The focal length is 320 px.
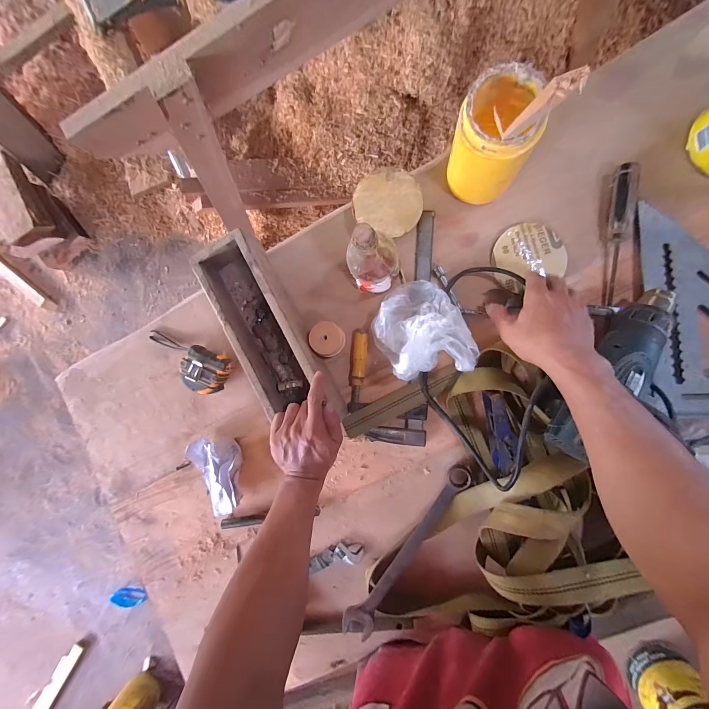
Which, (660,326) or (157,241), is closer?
(660,326)

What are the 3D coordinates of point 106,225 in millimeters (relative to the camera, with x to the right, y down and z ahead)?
(-1130, -592, 1470)

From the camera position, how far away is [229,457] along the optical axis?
54.0cm

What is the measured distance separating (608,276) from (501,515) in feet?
1.206

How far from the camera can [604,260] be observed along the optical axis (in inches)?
17.77

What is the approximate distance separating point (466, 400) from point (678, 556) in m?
0.270

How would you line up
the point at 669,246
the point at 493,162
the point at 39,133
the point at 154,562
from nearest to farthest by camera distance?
the point at 493,162 < the point at 669,246 < the point at 154,562 < the point at 39,133

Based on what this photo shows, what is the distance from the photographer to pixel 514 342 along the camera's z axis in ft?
1.222

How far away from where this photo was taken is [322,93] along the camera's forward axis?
104.4cm

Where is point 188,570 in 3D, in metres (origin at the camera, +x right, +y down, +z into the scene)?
(-0.290, 0.378, 0.577)

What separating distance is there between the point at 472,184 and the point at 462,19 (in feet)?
2.330

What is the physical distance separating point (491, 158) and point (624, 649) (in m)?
1.163

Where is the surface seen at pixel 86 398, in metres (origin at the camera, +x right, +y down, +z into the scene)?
(-0.491, 0.081, 0.600)

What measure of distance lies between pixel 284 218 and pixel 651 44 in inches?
40.09

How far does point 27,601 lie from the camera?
1.555 metres

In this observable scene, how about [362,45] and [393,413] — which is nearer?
[393,413]

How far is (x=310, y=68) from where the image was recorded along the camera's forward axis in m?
1.032

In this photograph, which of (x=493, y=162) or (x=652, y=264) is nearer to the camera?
(x=493, y=162)

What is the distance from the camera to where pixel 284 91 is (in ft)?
3.590

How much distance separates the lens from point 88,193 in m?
1.439

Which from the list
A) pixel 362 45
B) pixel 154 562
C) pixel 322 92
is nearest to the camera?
pixel 154 562

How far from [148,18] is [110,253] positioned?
2.927 feet

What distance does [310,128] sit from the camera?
41.21 inches
